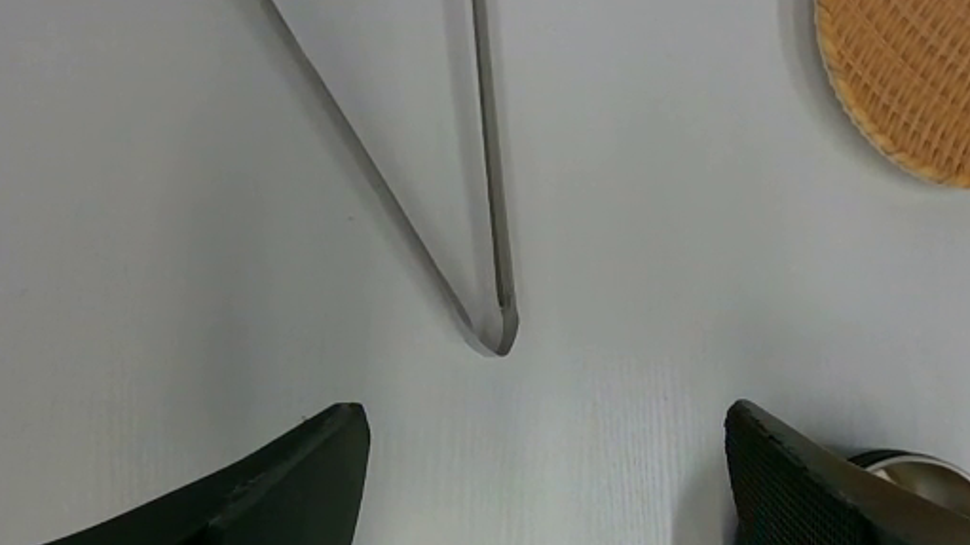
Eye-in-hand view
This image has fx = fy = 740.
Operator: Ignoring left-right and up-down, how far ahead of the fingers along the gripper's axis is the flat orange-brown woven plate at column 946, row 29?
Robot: about 32.5 cm
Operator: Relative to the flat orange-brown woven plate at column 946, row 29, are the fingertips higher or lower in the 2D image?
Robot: lower
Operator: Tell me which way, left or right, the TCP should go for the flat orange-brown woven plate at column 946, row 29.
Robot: right
